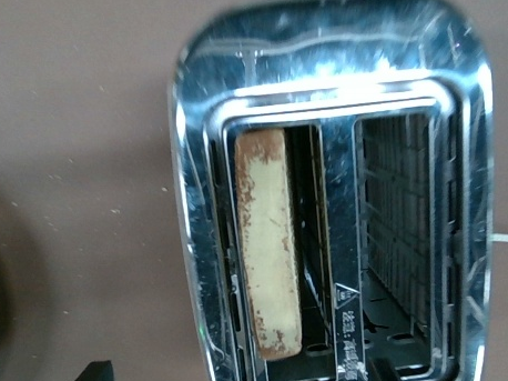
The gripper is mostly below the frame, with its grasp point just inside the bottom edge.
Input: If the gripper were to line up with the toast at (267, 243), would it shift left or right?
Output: Right, I think.
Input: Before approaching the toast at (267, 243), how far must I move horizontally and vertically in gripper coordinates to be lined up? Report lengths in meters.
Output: Shift 0.010m to the right and 0.039m up.
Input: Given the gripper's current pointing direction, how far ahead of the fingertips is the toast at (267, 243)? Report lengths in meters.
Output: I'd say 0.047m.
